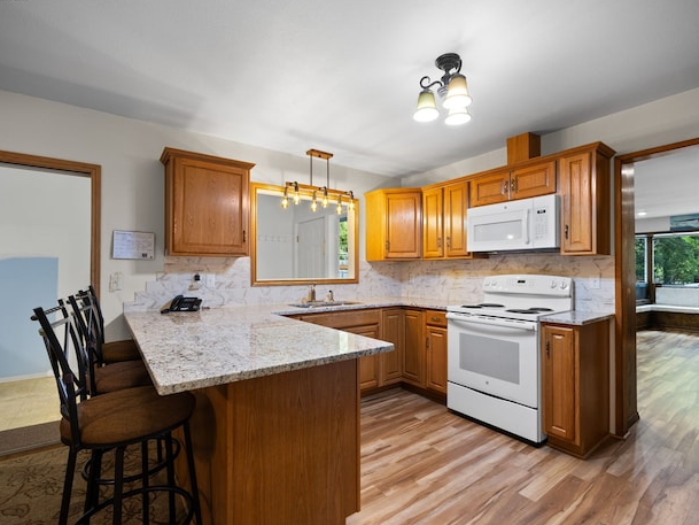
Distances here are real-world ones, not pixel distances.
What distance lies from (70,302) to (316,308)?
178cm

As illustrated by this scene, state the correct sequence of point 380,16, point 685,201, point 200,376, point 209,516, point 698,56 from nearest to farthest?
1. point 200,376
2. point 209,516
3. point 380,16
4. point 698,56
5. point 685,201

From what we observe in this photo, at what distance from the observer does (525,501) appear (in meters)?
1.92

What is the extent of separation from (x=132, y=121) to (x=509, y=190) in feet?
10.3

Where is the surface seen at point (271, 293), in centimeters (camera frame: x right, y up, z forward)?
(-77, -30, 352)

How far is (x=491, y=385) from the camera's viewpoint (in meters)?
2.78

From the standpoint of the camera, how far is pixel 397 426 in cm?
283

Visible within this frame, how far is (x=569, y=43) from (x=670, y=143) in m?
1.28

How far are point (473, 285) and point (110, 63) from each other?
135 inches

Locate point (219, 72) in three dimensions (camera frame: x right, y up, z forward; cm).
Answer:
(-79, 115, 216)

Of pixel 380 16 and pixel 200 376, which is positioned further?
pixel 380 16

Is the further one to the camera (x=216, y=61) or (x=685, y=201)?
(x=685, y=201)

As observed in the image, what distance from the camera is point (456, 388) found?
3.05m

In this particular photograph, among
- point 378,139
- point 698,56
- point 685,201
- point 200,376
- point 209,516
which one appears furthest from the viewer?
point 685,201

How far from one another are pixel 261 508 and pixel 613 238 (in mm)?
2906

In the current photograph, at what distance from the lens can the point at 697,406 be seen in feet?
10.7

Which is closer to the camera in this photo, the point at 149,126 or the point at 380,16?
the point at 380,16

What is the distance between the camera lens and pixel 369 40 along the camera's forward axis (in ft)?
6.09

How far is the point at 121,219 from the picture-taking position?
108 inches

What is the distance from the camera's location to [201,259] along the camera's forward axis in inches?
123

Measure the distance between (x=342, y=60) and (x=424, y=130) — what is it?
123 cm

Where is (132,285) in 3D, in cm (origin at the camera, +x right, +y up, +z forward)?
(-170, -18, 279)

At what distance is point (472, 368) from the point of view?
2.94 m
